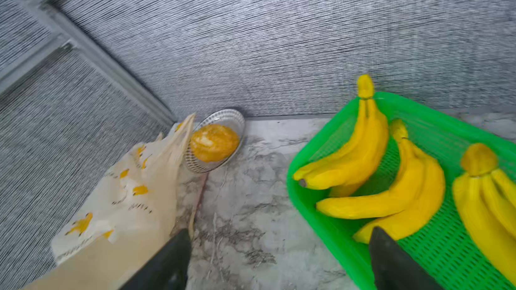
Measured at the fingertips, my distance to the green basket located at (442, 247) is 35.0 centimetres.
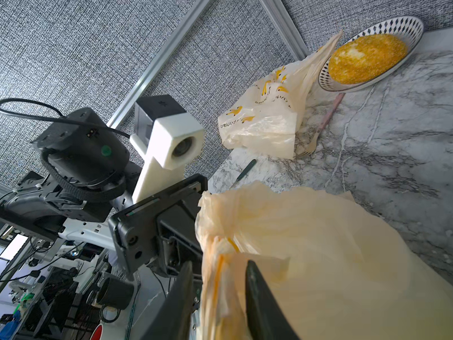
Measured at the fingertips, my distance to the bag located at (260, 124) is 44.0 centimetres.
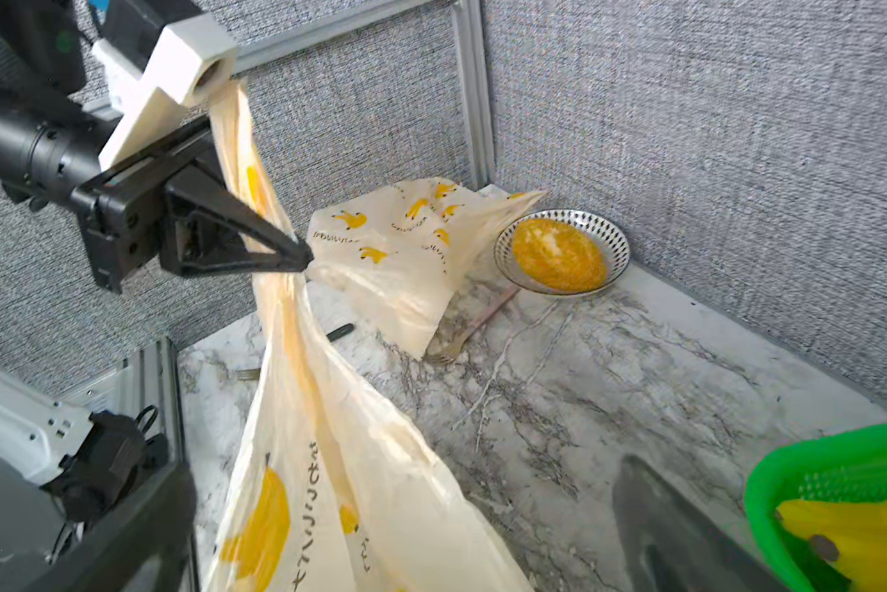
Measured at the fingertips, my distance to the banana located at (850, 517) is 43.5 centimetres.
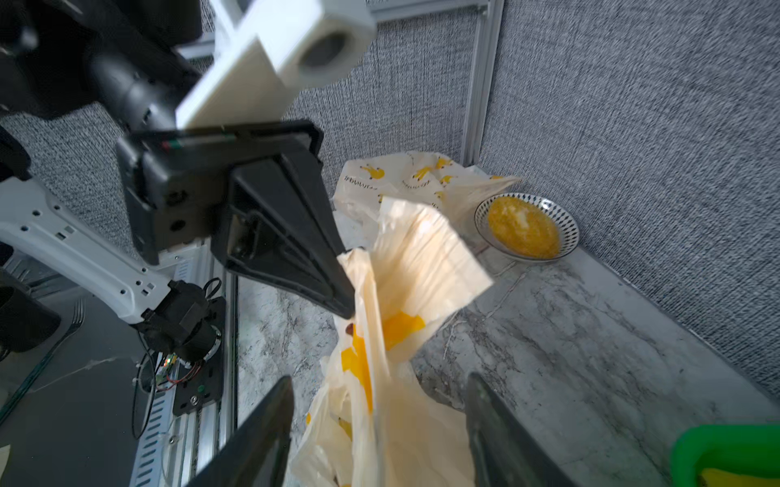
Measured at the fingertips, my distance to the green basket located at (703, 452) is 39.1 centimetres.
